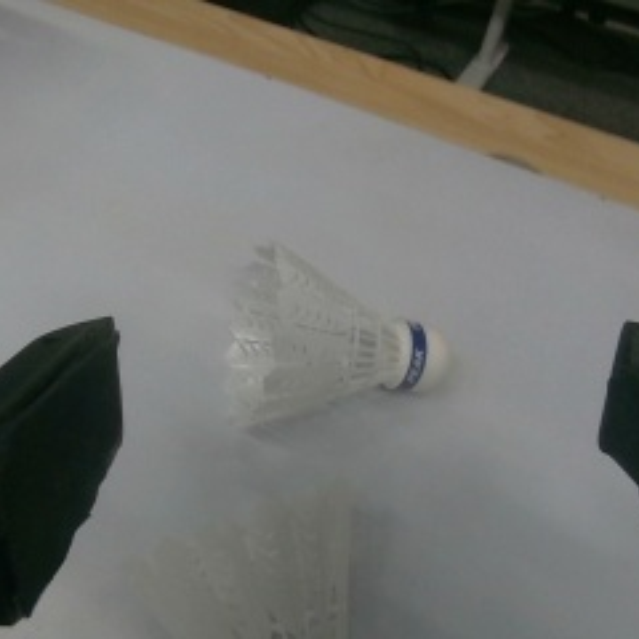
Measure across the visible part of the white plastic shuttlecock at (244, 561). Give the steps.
True size ≈ 6.3 cm
Endpoints: (147, 561), (347, 561)
Size in pixels = 347 − 147 = 200 px
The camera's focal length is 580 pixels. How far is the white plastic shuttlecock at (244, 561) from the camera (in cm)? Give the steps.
Distance from the camera = focal length × true size ÷ size in pixels = 580 × 6.3 ÷ 200 = 18.3 cm
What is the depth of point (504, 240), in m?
0.281
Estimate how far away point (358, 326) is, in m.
0.192
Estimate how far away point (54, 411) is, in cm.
7.2
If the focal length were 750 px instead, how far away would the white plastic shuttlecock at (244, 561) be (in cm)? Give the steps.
Distance from the camera = focal length × true size ÷ size in pixels = 750 × 6.3 ÷ 200 = 23.6 cm
